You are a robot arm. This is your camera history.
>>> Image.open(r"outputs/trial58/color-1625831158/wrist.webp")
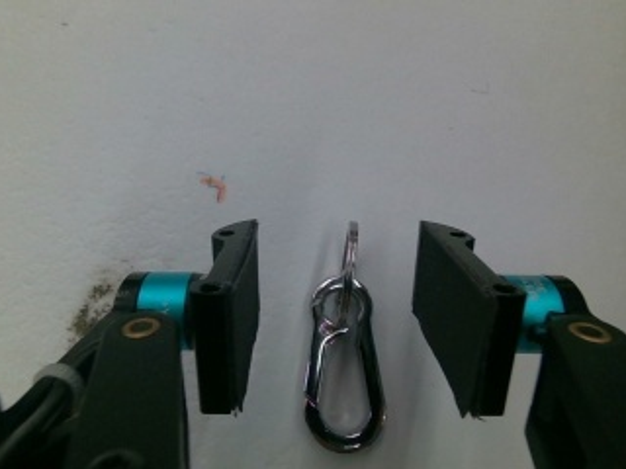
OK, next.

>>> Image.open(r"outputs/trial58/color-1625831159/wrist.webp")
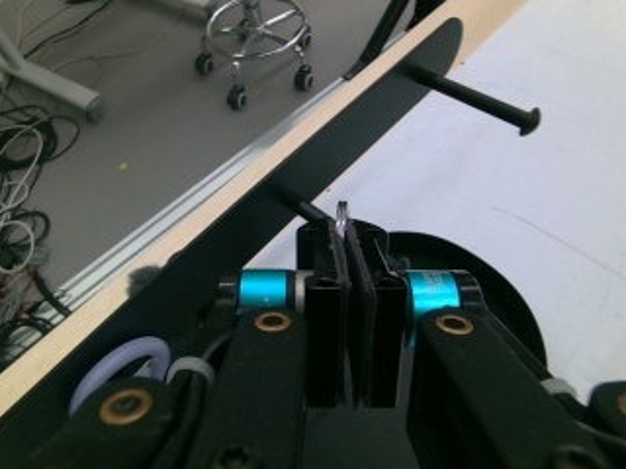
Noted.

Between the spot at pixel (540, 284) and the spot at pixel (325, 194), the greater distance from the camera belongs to the spot at pixel (325, 194).
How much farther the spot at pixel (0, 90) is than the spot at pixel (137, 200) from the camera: 25.1 centimetres.
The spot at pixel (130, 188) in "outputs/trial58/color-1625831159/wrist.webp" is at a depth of 119.7 centimetres.
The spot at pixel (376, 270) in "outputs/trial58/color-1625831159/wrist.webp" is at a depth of 8.8 centimetres.
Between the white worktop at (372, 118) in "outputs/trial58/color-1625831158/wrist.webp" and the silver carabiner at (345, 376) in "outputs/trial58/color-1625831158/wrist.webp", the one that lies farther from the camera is the white worktop.
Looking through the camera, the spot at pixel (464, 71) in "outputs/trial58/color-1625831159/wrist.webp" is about 41.7 centimetres away.
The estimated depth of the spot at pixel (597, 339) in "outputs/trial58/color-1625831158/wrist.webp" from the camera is 6.8 centimetres.
